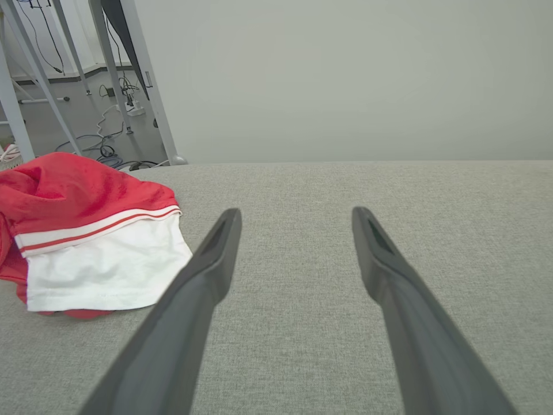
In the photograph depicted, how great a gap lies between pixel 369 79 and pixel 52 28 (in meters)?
2.876

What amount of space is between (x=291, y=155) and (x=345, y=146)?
13.6cm

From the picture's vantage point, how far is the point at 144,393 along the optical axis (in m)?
0.055

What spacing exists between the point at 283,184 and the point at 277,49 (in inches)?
12.93

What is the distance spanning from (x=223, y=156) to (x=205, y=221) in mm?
429

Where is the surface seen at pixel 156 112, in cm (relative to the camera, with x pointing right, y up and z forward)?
(-29.0, 23.3, 68.0)

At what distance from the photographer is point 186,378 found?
0.065 metres

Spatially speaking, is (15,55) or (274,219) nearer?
(274,219)

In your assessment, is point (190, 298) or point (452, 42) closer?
point (190, 298)

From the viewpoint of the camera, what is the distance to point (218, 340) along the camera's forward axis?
22.9cm

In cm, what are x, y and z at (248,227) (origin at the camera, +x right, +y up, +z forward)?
(-3.2, -2.3, 32.5)

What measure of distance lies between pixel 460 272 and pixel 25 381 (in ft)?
1.234

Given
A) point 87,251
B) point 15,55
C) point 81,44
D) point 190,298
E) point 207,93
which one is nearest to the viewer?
point 190,298

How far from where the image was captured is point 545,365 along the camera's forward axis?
0.192m

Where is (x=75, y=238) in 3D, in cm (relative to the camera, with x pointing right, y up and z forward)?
(-18.4, -2.8, 25.9)

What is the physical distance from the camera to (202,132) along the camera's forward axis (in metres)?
0.698

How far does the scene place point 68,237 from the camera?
25.3cm

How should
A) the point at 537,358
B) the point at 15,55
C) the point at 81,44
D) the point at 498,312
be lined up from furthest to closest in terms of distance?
the point at 81,44 > the point at 15,55 > the point at 498,312 > the point at 537,358

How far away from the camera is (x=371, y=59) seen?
54.7 centimetres

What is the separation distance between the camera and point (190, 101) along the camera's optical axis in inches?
25.57

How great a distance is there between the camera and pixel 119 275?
0.839 ft

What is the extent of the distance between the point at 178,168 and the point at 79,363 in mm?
323
